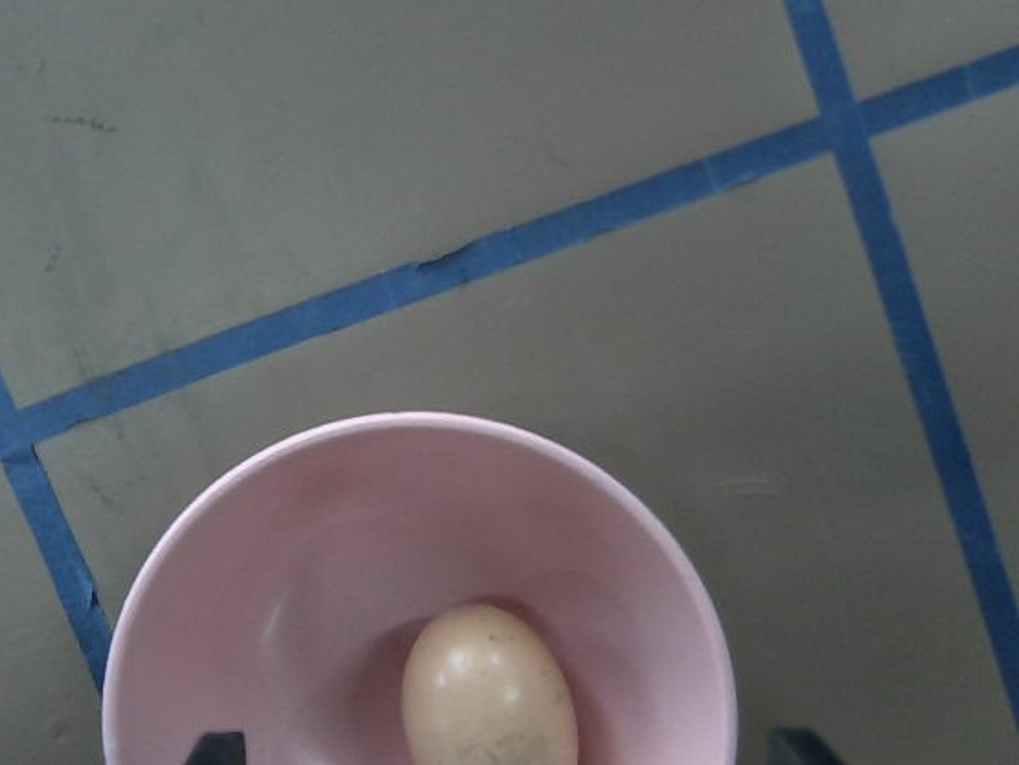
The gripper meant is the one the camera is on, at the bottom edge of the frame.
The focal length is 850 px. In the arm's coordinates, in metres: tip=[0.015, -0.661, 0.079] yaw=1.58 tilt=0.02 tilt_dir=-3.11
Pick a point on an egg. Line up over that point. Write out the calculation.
Egg: at (490, 721)
Going straight down, the gripper lands at: (488, 674)
Error right in the image ≈ 0.001 m
Error up in the image ≈ -0.011 m
Image right, in the arm's axes = (cos(yaw), sin(yaw)) = (cos(1.58), sin(1.58)) = (-0.009, 1.000)
Image up, in the arm's axes = (-sin(yaw), cos(yaw)) = (-1.000, -0.009)
Move = error right × image right + error up × image up = 0.001 × (-0.009, 1.000) + (-0.011) × (-1.000, -0.009) = (0.011, 0.001) m
New position = tip + move = (0.015, -0.661) + (0.011, 0.001) = (0.026, -0.660) m
Length of the move = √(0.011² + 0.001²) = 0.011 m
Already lined up (within 0.02 m)? 0.011 < 0.02, so yes
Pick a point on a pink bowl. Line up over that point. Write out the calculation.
Pink bowl: at (276, 607)
Going straight down, the gripper lands at: (488, 674)
Error right in the image ≈ -0.054 m
Error up in the image ≈ 0.008 m
Image right, in the arm's axes = (cos(yaw), sin(yaw)) = (cos(1.58), sin(1.58)) = (-0.009, 1.000)
Image up, in the arm's axes = (-sin(yaw), cos(yaw)) = (-1.000, -0.009)
Move = error right × image right + error up × image up = -0.054 × (-0.009, 1.000) + 0.008 × (-1.000, -0.009) = (-0.008, -0.054) m
New position = tip + move = (0.015, -0.661) + (-0.008, -0.054) = (0.007, -0.715) m
Length of the move = √((-0.008)² + (-0.054)²) = 0.055 m
Already lined up (within 0.02 m)? 0.055 ≥ 0.02, so no
